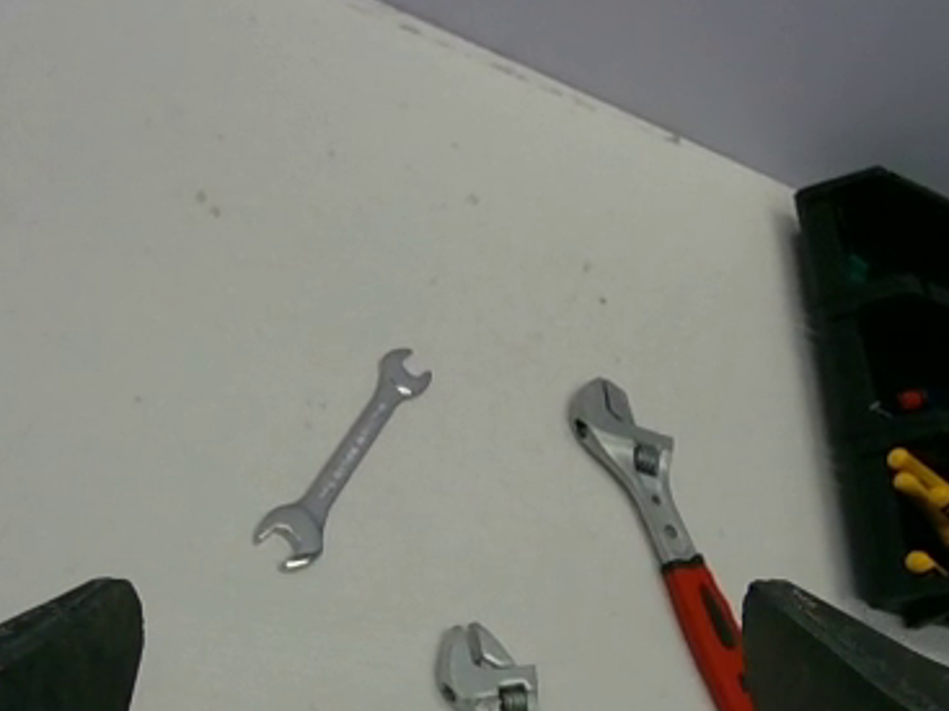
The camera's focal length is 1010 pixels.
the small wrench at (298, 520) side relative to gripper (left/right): left
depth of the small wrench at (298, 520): 0.487 meters
